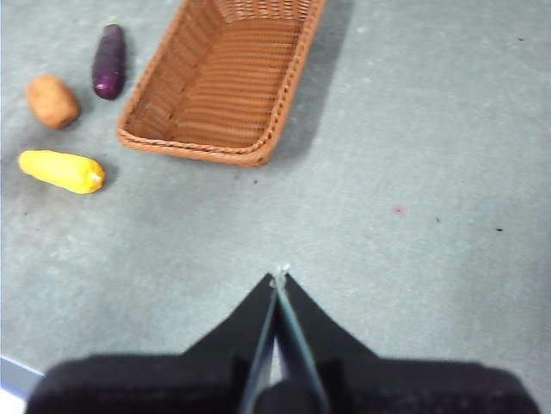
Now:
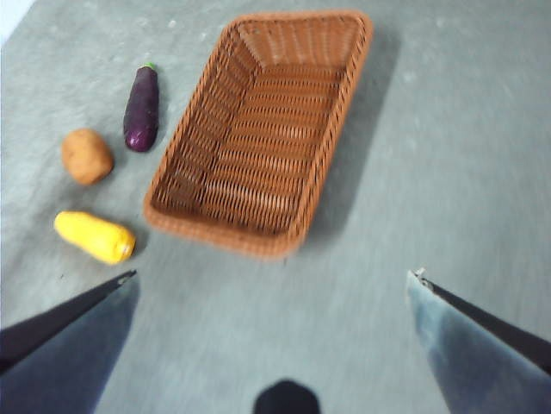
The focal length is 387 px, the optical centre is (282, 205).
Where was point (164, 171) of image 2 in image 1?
[136, 100]
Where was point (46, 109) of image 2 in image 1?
[6, 68]
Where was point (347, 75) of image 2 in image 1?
[309, 15]
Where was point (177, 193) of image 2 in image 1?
[149, 124]
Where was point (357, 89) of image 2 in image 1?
[316, 39]
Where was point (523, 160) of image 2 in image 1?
[458, 87]
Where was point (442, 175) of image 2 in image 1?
[393, 102]
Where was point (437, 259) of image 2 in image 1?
[391, 166]
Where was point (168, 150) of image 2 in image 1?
[140, 83]
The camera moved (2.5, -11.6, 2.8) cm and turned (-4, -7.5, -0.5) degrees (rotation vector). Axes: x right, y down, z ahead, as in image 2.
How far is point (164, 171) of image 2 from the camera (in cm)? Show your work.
Match in image 1: (136, 100)
Lens distortion: small
Corrected for the turn = (136, 100) rotated by (4, 7.5, 0.5) degrees = (190, 74)
Disparity in y = 74 - 171 = -97 px
Pixels from centre = 74 - 205 = -131 px
Depth = (focal length · move down - pixels from centre · move ahead) / disparity = (387 · (-11.6) - (-131) · 2.8) / (-97) = (-4489.2 - (-366.8)) / (-97) = -4122.4 / (-97) = 42.5 cm
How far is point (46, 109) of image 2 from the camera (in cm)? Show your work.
Match in image 1: (6, 68)
Lens distortion: small
Corrected for the turn = (6, 68) rotated by (4, 7.5, 0.5) degrees = (72, 47)
Disparity in y = 47 - 109 = -62 px
Pixels from centre = 47 - 205 = -158 px
Depth = (focal length · move down - pixels from centre · move ahead) / disparity = (387 · (-11.6) - (-158) · 2.8) / (-62) = (-4489.2 - (-442.4)) / (-62) = -4046.8 / (-62) = 65.3 cm
